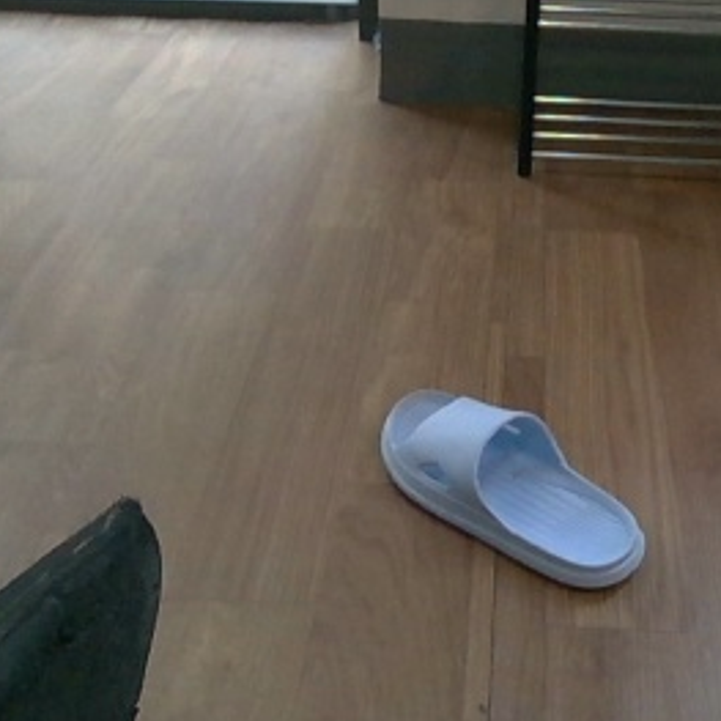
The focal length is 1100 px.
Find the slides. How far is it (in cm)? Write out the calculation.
Location: (514, 492)
Opposite edges: (390, 412), (643, 554)
Span in the image = sqrt((643 - 390)**2 + (554 - 412)**2) = 290 px
Real span ~ 23.0 cm
Distance from the camera = focal length * real span / span in the image = 1100 * 23.0 / 290 = 87.2 cm
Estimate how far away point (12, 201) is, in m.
1.281
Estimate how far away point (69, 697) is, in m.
0.083
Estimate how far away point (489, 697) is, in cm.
69.9
